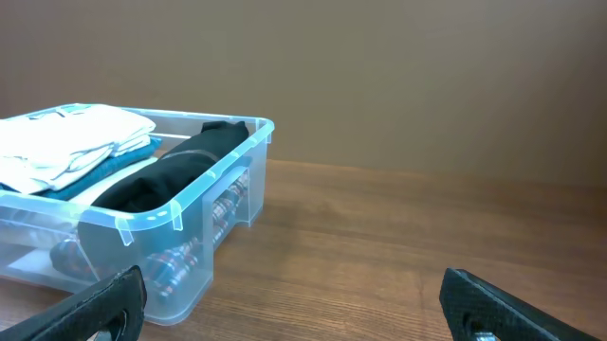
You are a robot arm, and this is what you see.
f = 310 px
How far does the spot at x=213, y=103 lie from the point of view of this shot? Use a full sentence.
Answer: The range from the camera to the spot at x=213, y=103 is 614 millimetres.
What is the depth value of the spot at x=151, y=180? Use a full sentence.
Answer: In this image, the depth of the spot at x=151, y=180 is roughly 264 millimetres.
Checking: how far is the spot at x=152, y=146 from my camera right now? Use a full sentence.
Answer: The distance from the camera to the spot at x=152, y=146 is 460 millimetres.
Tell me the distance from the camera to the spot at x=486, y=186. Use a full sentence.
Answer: Looking through the camera, the spot at x=486, y=186 is about 542 millimetres away.
